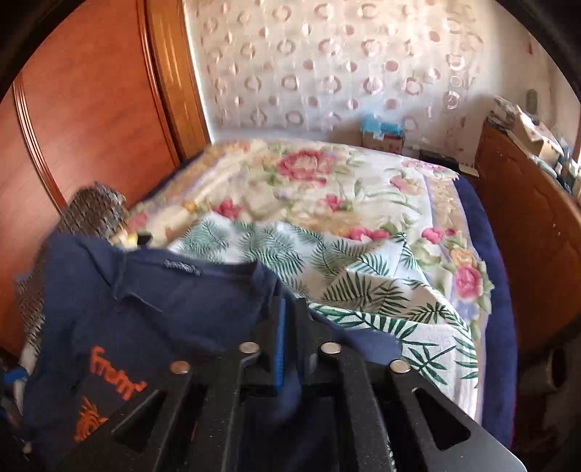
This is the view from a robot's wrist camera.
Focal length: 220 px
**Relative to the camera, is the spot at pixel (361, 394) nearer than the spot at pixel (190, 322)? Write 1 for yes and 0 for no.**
1

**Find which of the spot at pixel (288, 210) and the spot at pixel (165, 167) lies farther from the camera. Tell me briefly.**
Probably the spot at pixel (165, 167).

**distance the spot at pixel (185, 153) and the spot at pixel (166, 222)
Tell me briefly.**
Around 0.619 m.

